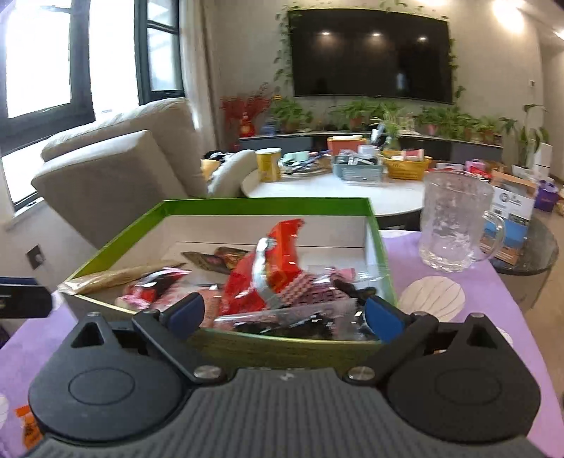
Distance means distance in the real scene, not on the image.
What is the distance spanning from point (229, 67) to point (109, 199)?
7.278 ft

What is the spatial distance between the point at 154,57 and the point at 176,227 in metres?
2.12

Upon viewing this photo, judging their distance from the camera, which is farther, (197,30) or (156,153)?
(197,30)

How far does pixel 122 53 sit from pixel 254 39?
50.63 inches

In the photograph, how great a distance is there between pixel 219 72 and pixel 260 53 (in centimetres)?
44.3

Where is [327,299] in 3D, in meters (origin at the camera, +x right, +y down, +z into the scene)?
(0.026, 0.041, 0.159)

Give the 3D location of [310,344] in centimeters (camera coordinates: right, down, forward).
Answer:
(1.3, 5.7, 12.8)

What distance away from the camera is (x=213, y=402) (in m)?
0.04

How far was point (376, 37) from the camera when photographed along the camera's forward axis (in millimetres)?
1799

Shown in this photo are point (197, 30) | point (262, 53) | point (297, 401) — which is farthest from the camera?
point (262, 53)

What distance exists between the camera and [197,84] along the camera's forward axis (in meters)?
1.94

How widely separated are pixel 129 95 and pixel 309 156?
4.774 feet

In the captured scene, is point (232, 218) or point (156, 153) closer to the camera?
point (232, 218)

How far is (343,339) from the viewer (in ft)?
0.45

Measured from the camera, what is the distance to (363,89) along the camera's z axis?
2087 mm

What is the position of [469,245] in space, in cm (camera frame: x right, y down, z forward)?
(20.6, 1.3, 24.2)

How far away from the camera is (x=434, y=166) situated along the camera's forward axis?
6.760 ft

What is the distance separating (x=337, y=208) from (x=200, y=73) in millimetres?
2288

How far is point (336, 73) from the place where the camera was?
2055mm

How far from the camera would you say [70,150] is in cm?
54.3

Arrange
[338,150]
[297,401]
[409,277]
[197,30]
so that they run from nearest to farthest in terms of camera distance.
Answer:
[297,401], [409,277], [338,150], [197,30]

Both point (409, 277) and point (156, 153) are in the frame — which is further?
point (156, 153)

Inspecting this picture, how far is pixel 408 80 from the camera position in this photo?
195.3 cm
